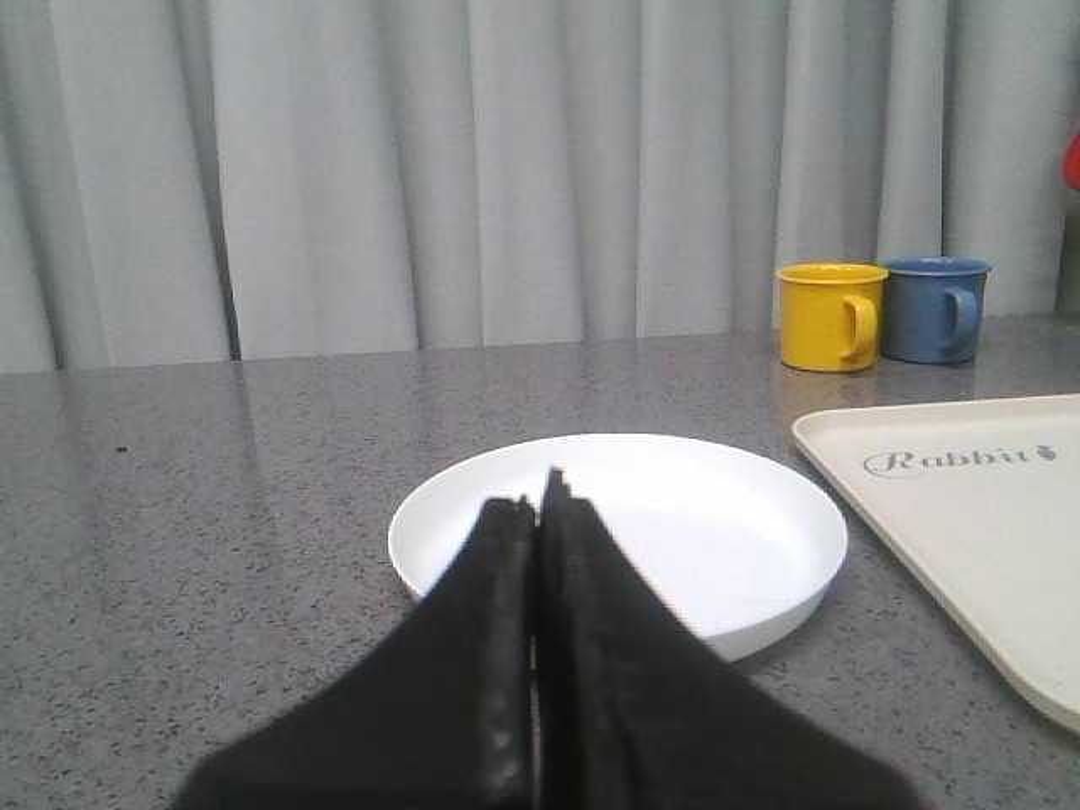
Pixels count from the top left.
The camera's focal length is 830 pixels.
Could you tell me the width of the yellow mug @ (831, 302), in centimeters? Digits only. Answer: 7.2
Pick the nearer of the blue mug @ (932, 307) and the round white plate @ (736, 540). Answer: round white plate
